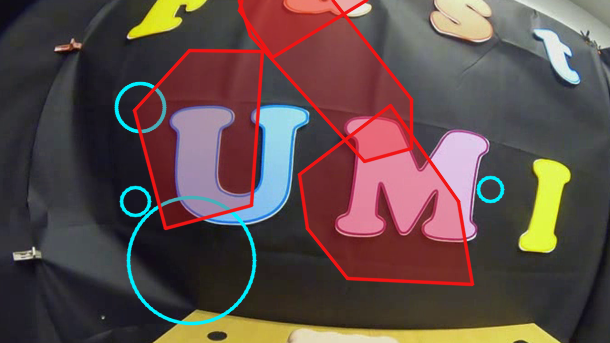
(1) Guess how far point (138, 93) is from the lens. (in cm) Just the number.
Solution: 70.7
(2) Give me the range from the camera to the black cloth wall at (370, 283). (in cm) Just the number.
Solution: 66.5
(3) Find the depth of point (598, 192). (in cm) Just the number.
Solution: 58.3
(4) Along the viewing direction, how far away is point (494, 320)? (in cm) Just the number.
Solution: 61.9
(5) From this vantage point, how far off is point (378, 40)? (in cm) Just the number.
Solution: 66.9
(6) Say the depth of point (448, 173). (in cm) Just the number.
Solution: 64.3
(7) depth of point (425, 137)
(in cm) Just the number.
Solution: 65.3
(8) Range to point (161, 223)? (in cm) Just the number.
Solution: 70.2
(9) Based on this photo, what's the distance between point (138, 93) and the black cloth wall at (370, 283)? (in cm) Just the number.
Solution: 86.9
